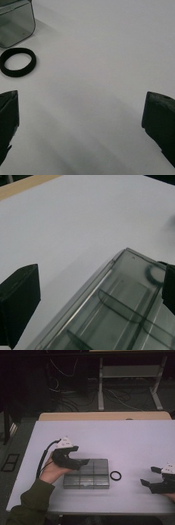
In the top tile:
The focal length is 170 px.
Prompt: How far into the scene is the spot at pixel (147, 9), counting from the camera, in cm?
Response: The depth is 28.5 cm.

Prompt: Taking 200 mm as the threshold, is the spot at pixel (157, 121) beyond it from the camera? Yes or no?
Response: no

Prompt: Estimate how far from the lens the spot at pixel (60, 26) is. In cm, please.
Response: It's roughly 24.4 cm from the lens.

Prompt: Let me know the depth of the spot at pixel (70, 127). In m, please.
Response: Depth: 0.141 m.

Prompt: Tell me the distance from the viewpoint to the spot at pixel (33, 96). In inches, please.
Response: 6.3 in or so.

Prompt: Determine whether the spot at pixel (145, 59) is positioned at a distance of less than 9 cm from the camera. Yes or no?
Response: no

